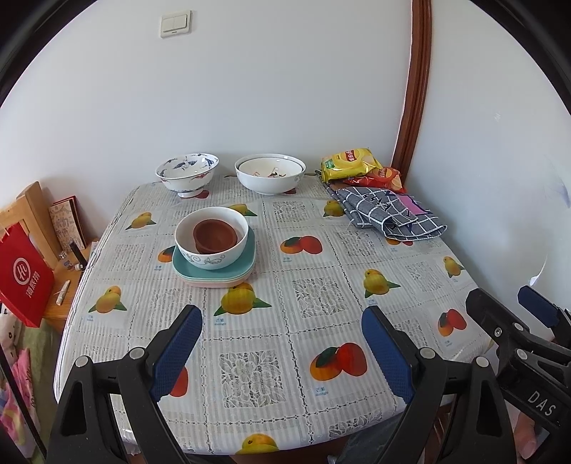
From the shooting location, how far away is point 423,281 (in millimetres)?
382

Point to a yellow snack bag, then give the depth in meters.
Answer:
[348, 164], 0.602 meters

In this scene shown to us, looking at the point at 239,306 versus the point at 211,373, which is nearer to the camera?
the point at 211,373

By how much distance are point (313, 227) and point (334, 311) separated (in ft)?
0.704

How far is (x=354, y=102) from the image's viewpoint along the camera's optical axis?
593 mm

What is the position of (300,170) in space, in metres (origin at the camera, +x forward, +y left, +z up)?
(0.593, -0.052, 0.220)

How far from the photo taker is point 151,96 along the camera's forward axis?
1.479 ft

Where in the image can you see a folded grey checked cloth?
[388, 213]

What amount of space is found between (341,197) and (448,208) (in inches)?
15.92

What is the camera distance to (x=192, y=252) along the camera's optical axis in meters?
0.327

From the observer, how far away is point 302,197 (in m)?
0.571

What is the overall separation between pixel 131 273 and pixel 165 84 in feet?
1.776

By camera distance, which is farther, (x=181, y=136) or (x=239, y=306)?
(x=181, y=136)

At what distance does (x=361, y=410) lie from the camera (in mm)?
214

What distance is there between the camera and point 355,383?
243 millimetres

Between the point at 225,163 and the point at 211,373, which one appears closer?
the point at 211,373

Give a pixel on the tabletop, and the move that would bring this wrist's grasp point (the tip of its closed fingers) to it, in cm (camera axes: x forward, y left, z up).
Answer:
[321,363], offset (13.5, -5.3, -12.1)

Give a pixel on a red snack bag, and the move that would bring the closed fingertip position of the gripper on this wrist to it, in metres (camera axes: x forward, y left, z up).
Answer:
[387, 176], offset (0.475, -0.328, 0.261)

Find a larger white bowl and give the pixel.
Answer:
[269,178]

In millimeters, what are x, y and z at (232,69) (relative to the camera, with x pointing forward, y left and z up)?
(466, 144, 516)

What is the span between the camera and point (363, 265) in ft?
1.350

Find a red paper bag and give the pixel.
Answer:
(23, 278)

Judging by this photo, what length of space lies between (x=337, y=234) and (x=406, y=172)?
53.9 cm
